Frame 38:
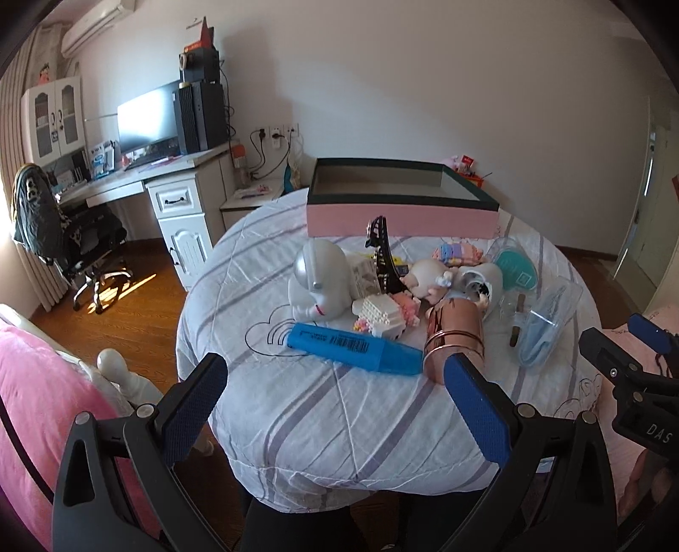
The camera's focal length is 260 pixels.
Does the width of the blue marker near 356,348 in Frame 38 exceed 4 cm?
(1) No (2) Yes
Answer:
1
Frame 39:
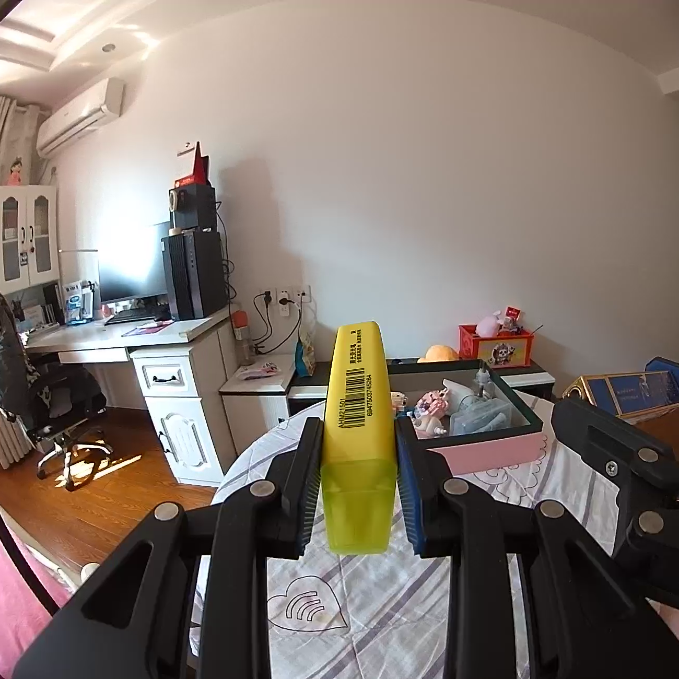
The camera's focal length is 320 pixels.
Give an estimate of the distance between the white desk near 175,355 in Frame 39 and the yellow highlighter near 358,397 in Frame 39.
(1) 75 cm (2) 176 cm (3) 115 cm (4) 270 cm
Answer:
3
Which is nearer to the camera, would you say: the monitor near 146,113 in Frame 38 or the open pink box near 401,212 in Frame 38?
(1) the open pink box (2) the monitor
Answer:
1
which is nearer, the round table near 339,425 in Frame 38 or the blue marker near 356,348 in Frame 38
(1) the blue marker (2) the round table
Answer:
2
